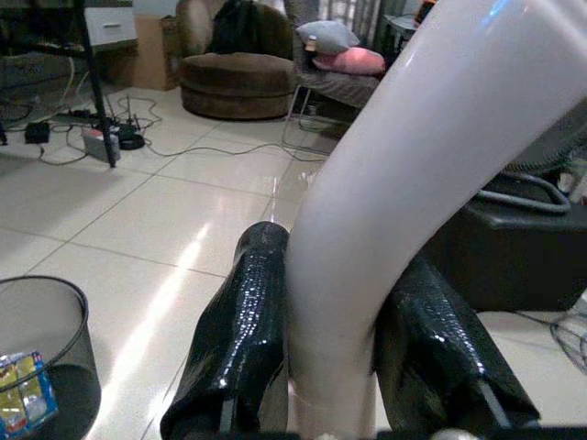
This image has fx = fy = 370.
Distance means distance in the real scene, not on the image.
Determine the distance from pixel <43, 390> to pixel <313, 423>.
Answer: 678mm.
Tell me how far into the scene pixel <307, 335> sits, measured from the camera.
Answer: 72mm.
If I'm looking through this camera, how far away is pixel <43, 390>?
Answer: 586mm.
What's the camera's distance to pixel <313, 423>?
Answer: 84mm.
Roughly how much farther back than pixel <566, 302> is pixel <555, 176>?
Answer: 231mm.
